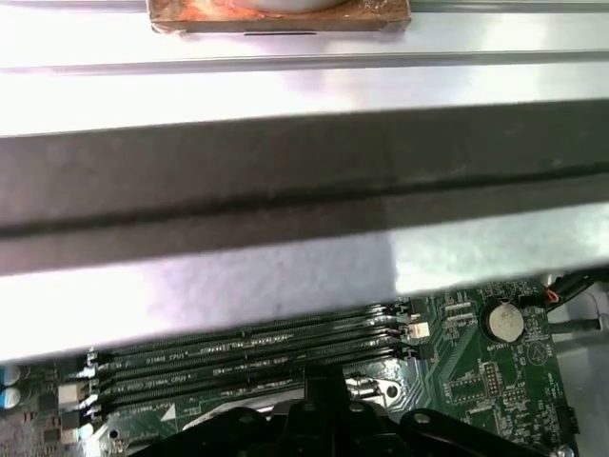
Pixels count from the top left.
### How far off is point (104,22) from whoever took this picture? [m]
0.207 meters

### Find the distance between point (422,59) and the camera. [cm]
24.1 centimeters

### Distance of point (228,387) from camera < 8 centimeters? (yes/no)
no

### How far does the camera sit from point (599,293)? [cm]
23.0 centimeters

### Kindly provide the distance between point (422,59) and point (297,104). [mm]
90 millimeters

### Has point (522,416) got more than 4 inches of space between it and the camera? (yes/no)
yes

